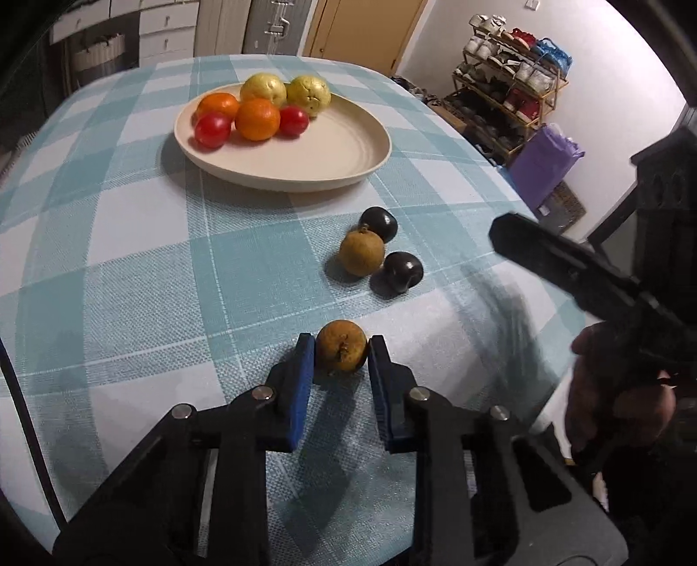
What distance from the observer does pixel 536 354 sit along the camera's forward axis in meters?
0.204

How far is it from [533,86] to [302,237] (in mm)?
1856

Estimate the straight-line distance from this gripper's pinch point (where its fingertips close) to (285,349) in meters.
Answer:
0.037

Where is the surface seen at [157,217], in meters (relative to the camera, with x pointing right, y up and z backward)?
(-0.141, 0.043, -0.165)

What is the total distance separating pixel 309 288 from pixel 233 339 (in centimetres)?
5.9

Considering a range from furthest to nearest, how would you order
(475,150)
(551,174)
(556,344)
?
(551,174), (475,150), (556,344)

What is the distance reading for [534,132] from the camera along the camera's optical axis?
1278 mm

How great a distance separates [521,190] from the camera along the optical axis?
4.567ft

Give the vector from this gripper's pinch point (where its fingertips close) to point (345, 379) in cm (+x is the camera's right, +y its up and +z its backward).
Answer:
(0.2, -2.7, -1.6)

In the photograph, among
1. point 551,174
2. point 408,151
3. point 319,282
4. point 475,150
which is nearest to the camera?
point 319,282

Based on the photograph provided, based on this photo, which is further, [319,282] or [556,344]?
[556,344]

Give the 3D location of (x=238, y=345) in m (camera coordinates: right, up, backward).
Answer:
(-0.058, -0.041, -0.139)

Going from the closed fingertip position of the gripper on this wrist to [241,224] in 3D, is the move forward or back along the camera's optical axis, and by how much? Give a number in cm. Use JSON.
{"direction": "forward", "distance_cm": 5.3}

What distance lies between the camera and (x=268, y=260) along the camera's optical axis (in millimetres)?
175

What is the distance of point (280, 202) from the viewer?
8.13 inches

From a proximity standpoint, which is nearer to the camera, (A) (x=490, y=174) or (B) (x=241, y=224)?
(B) (x=241, y=224)

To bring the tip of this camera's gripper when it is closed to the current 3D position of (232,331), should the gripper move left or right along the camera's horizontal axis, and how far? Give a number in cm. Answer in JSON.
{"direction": "left", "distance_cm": 6.3}

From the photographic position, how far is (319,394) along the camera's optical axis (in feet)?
0.451

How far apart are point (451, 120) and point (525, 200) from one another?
29.85 inches

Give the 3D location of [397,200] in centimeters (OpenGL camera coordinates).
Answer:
(5.4, 7.2, -25.4)

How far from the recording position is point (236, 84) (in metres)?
0.253

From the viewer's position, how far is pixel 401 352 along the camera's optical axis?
0.167 meters

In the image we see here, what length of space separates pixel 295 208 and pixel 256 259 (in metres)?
0.058

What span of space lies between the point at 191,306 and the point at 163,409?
6.4cm

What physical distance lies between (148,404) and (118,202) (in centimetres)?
16.4

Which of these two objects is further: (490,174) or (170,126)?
(490,174)

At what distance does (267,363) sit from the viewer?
13.9cm
